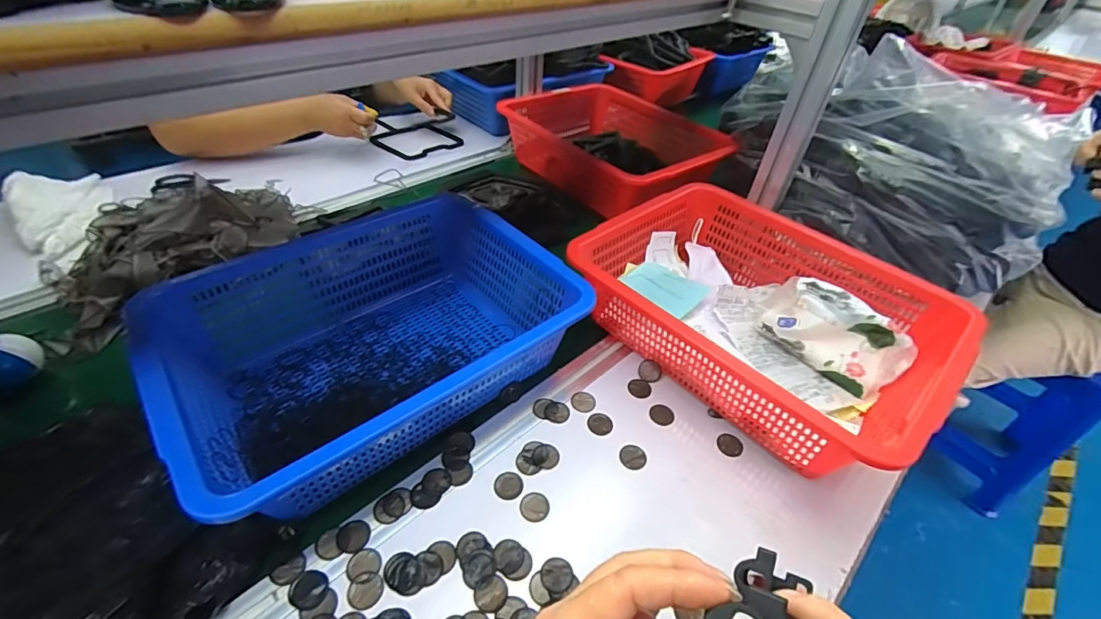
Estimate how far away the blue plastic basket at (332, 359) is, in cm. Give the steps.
Opposite edges: (151, 432), (593, 286)
Real size ≈ 51.9 cm
Size in the image = √((593 − 151)² + (432 − 286)²) = 465 px
Focal length ≈ 460 px
Depth = focal length × real size ÷ size in the image = 460 × 51.9 ÷ 465 = 51.3 cm
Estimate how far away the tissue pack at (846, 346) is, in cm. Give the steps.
Opposite edges: (774, 290), (897, 378)
Real size ≈ 18.0 cm
Size in the image = √((897 − 774)² + (378 − 290)²) = 151 px
Depth = focal length × real size ÷ size in the image = 460 × 18.0 ÷ 151 = 54.8 cm
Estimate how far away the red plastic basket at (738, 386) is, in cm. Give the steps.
Opposite edges: (569, 241), (947, 415)
Real size ≈ 51.8 cm
Size in the image = √((947 − 569)² + (415 − 241)²) = 416 px
Depth = focal length × real size ÷ size in the image = 460 × 51.8 ÷ 416 = 57.3 cm
